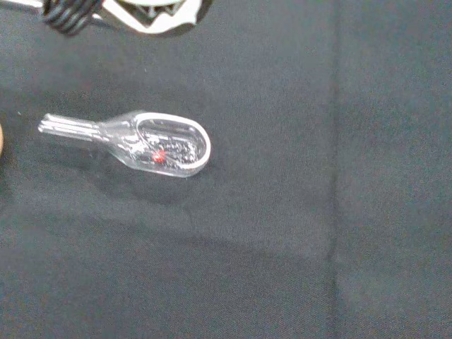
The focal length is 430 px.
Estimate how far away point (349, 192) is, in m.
0.280
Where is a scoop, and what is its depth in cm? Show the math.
Pixel: (159, 143)
Edges: (41, 120), (210, 153)
Size in pixels = √((210 − 41)² + (153 − 120)²) = 172 px
Physical size ≈ 10.8 cm
Depth = focal length × physical size / size in pixels = 430 × 10.8 / 172 = 27.0 cm
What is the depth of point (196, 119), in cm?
29.7
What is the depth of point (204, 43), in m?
0.332
